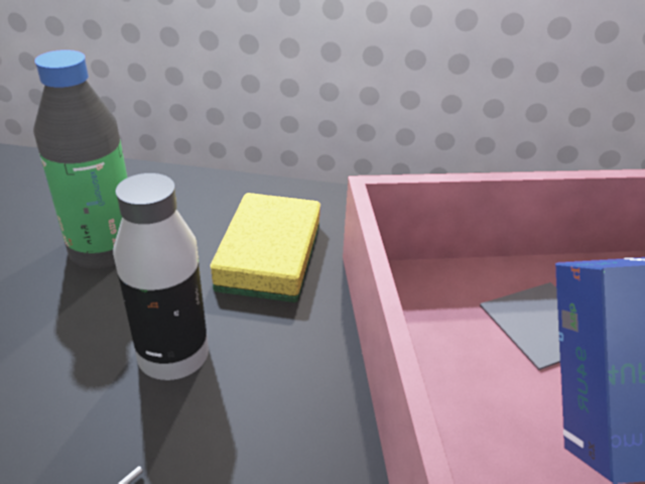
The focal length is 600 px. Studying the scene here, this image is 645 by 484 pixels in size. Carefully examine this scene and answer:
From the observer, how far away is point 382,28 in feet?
2.52

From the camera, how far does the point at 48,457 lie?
13.05 inches

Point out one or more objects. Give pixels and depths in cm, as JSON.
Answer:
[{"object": "sponge", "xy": [267, 248], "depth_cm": 44.5}, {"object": "bottle", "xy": [80, 158], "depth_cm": 40.3}, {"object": "tile", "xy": [529, 323], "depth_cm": 42.1}]

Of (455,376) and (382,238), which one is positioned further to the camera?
(382,238)

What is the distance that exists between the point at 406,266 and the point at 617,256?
176 mm

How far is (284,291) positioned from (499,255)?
0.18 meters

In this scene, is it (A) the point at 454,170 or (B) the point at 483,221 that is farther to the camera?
(A) the point at 454,170

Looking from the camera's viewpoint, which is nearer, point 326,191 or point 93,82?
point 326,191

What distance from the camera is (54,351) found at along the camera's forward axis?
0.39 m

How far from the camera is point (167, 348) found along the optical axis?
1.180 ft

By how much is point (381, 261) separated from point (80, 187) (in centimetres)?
21.7

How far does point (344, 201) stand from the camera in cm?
54.6

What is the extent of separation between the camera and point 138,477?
32.4 centimetres

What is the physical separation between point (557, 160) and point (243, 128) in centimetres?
45.2

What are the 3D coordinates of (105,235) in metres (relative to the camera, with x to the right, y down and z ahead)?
(-0.161, -0.005, 0.444)

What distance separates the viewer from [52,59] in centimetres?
38.6

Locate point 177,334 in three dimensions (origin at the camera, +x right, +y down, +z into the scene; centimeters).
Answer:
(-8.6, 5.5, 35.6)

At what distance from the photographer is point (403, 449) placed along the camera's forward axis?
0.948 ft
